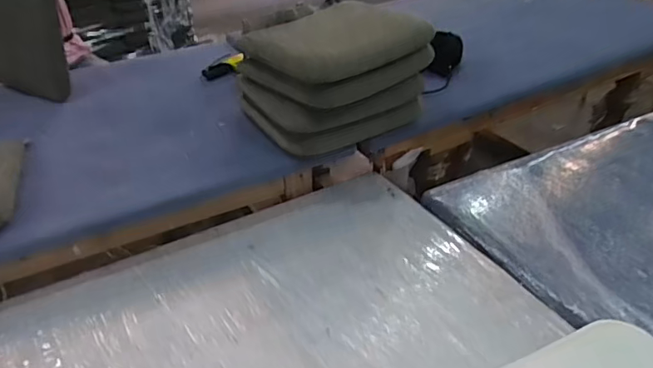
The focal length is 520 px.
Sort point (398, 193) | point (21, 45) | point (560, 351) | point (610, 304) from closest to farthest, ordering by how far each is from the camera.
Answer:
point (560, 351)
point (610, 304)
point (398, 193)
point (21, 45)

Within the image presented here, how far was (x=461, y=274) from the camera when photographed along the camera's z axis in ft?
3.890

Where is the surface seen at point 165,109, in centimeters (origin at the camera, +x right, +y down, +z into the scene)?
(-51.6, -23.6, 166.0)

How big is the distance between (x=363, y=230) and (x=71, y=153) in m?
0.840

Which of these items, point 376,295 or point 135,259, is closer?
point 376,295

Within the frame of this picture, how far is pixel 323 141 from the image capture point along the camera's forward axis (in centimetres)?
139.5

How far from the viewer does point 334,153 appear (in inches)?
58.59

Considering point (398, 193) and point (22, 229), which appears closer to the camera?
point (22, 229)

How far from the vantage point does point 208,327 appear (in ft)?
3.539

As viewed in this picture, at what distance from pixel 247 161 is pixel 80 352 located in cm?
63.2

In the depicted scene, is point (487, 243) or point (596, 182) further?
point (596, 182)

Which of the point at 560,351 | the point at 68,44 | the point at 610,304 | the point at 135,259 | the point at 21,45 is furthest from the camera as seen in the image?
the point at 68,44

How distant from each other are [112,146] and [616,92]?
74.98 inches

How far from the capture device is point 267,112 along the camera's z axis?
1.416m

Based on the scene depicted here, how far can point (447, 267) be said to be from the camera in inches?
47.61

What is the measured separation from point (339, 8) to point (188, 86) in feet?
1.892

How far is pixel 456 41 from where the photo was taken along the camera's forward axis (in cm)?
180.8

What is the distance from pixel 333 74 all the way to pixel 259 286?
53.3cm

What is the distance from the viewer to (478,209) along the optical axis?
1396 mm

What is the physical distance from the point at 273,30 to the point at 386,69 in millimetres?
354

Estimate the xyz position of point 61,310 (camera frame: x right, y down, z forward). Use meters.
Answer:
(-0.587, 0.280, 1.098)

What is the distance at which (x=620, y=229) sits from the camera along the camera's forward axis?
4.358ft

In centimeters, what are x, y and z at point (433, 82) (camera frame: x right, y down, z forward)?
(35.5, -33.5, 178.5)
